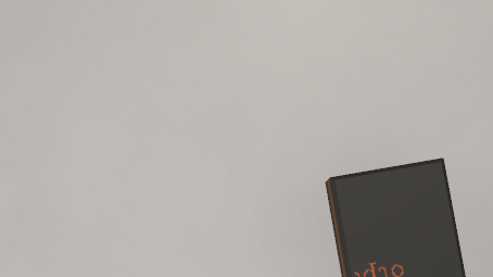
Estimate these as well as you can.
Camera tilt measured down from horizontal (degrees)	83 degrees
